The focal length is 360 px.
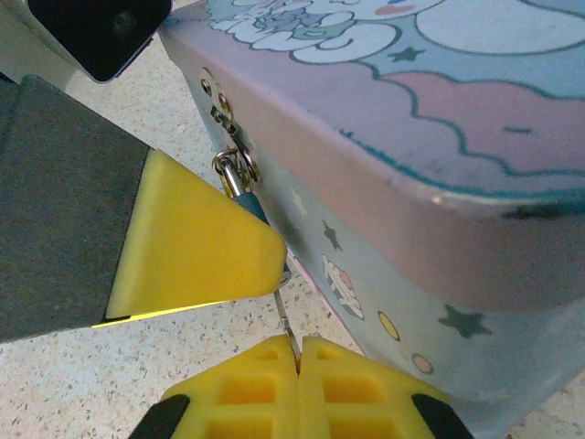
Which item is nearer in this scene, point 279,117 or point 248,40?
point 279,117

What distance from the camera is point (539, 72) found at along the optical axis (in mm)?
47

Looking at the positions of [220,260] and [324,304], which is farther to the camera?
[324,304]

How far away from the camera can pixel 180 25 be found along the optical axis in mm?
128

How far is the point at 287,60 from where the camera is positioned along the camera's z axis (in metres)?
0.07

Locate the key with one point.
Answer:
[287,318]

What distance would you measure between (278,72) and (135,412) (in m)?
0.20

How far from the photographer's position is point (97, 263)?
0.221ft

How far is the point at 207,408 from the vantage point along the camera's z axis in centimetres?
6.1

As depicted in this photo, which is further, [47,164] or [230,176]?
[230,176]

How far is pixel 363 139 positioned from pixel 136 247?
0.05 m

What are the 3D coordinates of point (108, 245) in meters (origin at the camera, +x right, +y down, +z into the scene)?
(-0.036, 0.004, 0.068)

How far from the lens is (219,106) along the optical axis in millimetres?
103

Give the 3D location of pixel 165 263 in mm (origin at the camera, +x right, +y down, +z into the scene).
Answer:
(-26, 8, 71)

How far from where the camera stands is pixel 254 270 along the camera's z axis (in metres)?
0.08

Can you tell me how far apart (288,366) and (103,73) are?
0.394 feet

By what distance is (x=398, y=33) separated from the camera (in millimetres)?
69

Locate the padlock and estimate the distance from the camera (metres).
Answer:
[243, 195], 0.116 metres
